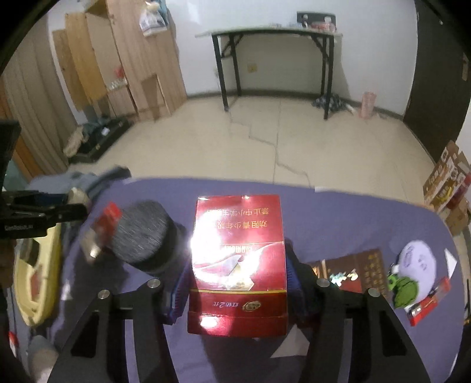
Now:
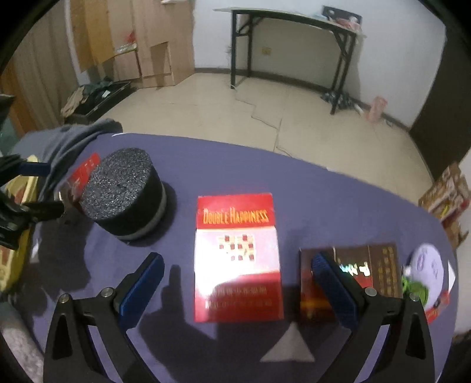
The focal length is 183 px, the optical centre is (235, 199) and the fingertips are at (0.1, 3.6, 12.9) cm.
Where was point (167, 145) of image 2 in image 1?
[173, 187]
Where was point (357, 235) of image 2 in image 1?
[347, 246]
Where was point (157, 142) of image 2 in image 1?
[166, 187]
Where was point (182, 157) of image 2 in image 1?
[188, 198]
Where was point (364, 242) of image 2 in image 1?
[352, 251]
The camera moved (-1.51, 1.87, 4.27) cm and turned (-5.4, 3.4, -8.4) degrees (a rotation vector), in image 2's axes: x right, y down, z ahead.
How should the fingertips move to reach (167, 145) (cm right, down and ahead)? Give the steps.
In image 1: (173, 187)
Lens distortion: too large to triangulate
Depth by eye: about 25.0 cm
Right of the camera: about -10.2 cm
Down from the camera: about -8.1 cm
Offset = (right, down, depth) - fingertips = (-10.2, -8.1, 25.0) - (0.1, 3.6, 12.9) = (-10.3, -11.7, 12.1) cm
Between the fingers? no
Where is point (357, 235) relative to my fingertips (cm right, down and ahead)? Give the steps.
In image 1: (347, 246)
Lens distortion: too large to triangulate
Depth by eye: about 16.3 cm
Right of the camera: about 13.2 cm
Down from the camera: about 3.9 cm
Offset = (right, down, depth) - fingertips = (13.2, 3.9, 16.3) - (0.1, 3.6, 12.9) = (13.1, 0.3, 3.4) cm
Between the fingers? no
